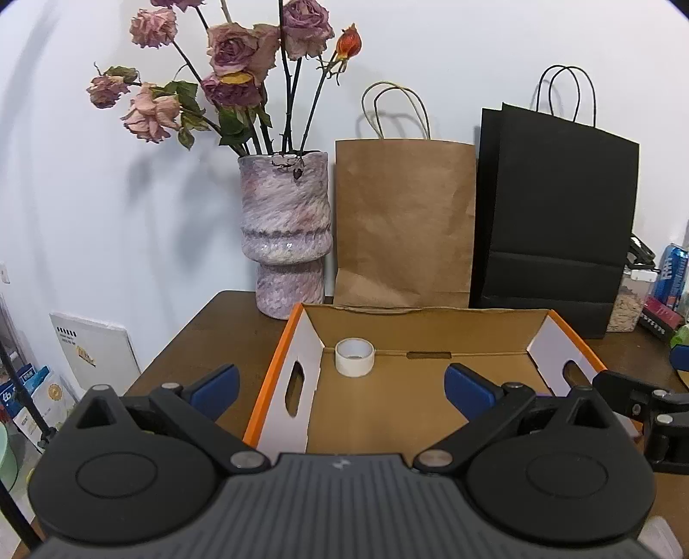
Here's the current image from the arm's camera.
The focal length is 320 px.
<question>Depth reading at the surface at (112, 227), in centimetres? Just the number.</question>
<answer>58.1</answer>
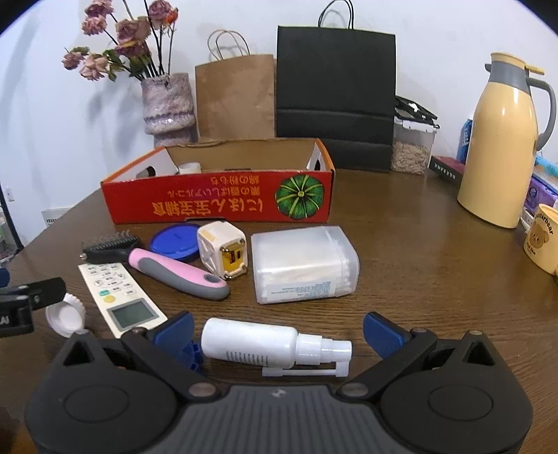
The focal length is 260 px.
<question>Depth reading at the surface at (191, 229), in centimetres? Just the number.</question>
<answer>29.3</answer>
